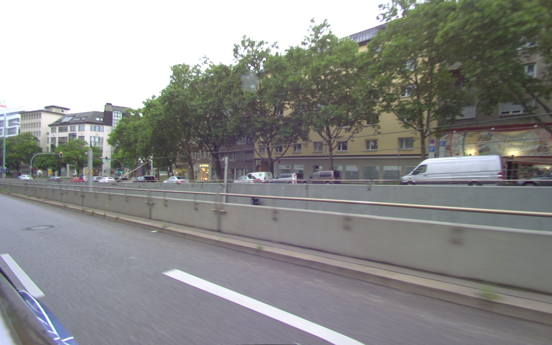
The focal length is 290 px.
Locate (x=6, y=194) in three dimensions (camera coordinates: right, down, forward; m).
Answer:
(-23.20, 1.93, 25.10)

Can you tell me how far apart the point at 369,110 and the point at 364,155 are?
10.3 m

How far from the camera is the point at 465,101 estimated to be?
23809mm

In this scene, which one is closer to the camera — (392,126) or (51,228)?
(51,228)

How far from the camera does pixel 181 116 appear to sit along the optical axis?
43747 millimetres

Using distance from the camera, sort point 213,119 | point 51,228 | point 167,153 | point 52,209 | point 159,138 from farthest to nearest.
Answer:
point 167,153, point 159,138, point 213,119, point 52,209, point 51,228

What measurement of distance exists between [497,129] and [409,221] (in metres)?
21.4

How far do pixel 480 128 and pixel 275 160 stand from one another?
22.7m

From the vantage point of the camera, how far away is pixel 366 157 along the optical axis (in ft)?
113

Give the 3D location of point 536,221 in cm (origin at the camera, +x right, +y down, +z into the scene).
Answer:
(878, 162, 950)

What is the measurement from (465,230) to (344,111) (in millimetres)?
17939

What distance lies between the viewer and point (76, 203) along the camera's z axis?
13.9 meters

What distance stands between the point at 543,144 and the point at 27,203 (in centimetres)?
3907

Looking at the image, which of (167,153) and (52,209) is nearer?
(52,209)

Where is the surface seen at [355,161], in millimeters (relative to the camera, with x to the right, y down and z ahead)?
(10590, -1212, 36127)

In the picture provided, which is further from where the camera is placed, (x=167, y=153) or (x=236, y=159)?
(x=167, y=153)

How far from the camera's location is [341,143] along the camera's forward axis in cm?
3776

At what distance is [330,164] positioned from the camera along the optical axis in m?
38.6

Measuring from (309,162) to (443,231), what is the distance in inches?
1179

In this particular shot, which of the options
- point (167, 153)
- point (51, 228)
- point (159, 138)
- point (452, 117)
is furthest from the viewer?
point (167, 153)

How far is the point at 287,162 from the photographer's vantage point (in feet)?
144

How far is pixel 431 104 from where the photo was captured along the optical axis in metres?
22.2

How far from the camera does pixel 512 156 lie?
25629mm
